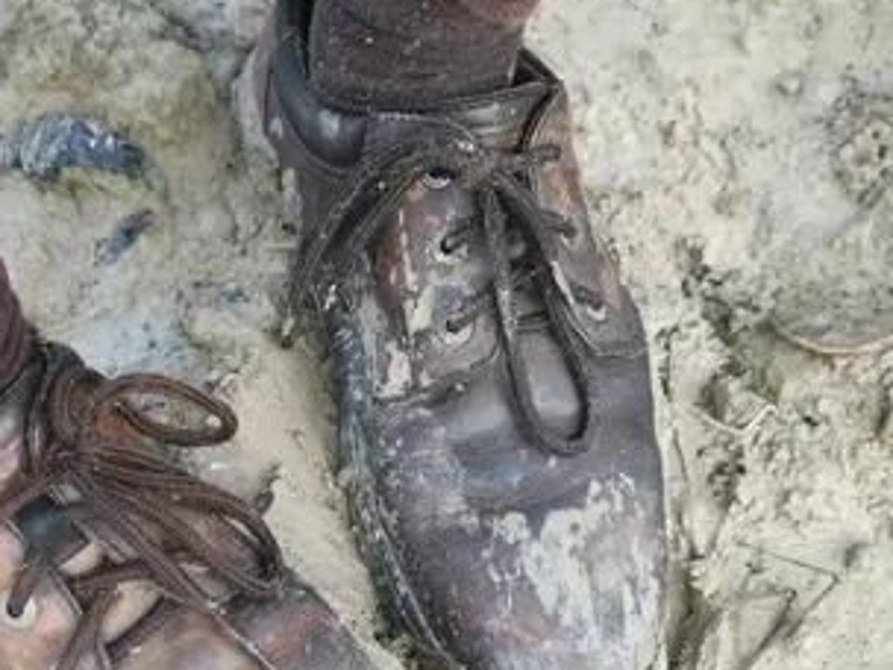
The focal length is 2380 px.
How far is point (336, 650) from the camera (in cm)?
78.9
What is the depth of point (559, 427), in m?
0.84
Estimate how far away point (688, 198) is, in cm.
94.8
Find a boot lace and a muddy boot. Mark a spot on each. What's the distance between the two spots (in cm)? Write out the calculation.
Boot lace: at (471, 236), depth ≈ 85.2 cm
Muddy boot: at (480, 371), depth ≈ 84.5 cm
Gap in the image plane ≈ 4.9 cm
Depth gap = 85.2 − 84.5 = 0.7 cm
Total distance = √(gap in the image plane² + depth gap²) = √(4.9² + 0.7²) = 4.9 cm
